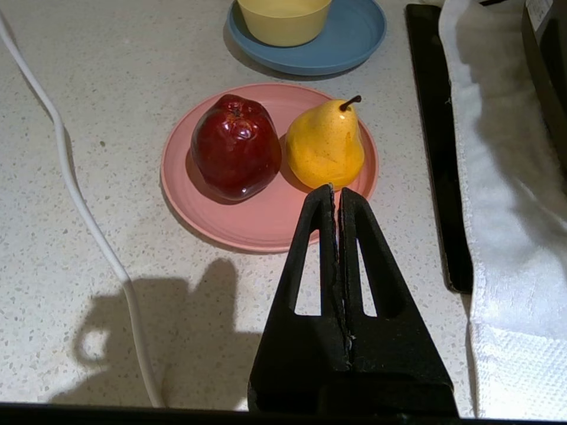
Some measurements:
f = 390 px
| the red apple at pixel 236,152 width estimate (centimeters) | 7.4 |
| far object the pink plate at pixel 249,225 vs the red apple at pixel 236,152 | pink plate |
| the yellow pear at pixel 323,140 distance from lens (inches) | 12.1 |
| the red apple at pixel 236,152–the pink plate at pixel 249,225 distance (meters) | 0.070 |
